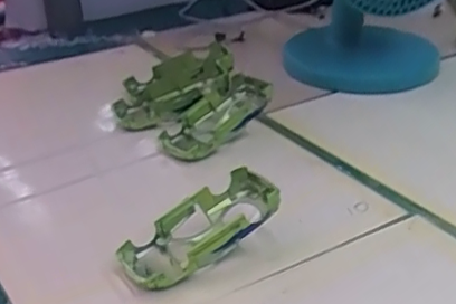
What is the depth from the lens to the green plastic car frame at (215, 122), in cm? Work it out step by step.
Edges: (172, 157), (258, 79)
Actual size across the line of sight: about 12.3 cm
Apparent size = sqrt((258 - 172)^2 + (157 - 79)^2) = 116 px
Focal length: about 660 px
Depth = focal length * actual size / apparent size = 660 * 12.3 / 116 = 70.0 cm
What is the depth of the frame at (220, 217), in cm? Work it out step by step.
Edges: (131, 281), (271, 182)
Actual size across the line of sight: about 13.6 cm
Apparent size = sqrt((271 - 131)^2 + (281 - 182)^2) = 171 px
Depth = focal length * actual size / apparent size = 660 * 13.6 / 171 = 52.5 cm
